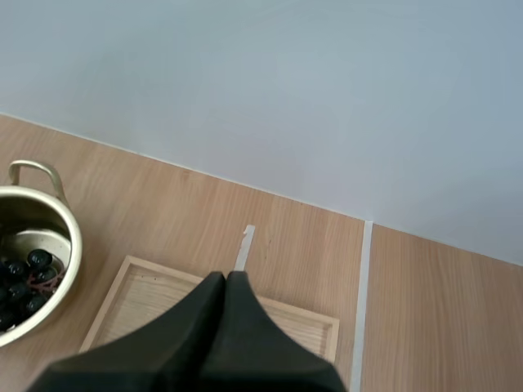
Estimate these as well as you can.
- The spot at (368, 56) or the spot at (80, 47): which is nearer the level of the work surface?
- The spot at (80, 47).
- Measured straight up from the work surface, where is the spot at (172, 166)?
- About 0.0 centimeters.
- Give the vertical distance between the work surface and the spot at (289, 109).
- About 16.8 centimeters.
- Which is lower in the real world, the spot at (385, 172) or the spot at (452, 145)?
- The spot at (385, 172).
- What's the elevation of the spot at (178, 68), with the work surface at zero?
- About 18.0 centimeters.
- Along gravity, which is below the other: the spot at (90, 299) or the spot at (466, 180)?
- The spot at (90, 299).
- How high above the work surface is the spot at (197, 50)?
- About 20.7 centimeters.
